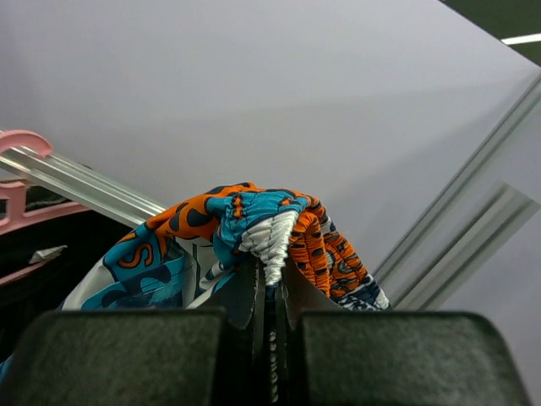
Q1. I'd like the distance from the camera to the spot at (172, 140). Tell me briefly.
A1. Seen from the camera, the spot at (172, 140) lies at a depth of 0.724 meters.

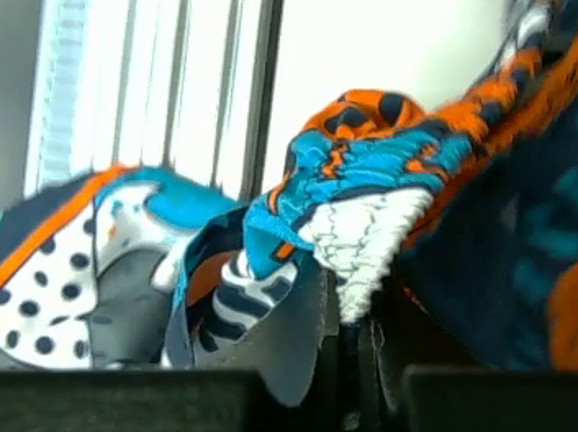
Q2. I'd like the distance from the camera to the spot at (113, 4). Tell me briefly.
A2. Seen from the camera, the spot at (113, 4) lies at a depth of 0.379 meters.

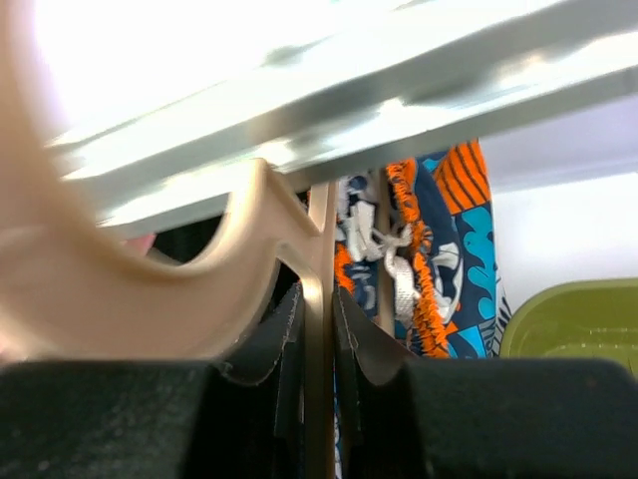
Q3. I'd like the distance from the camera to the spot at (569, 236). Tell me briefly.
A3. Seen from the camera, the spot at (569, 236) lies at a depth of 0.536 meters.

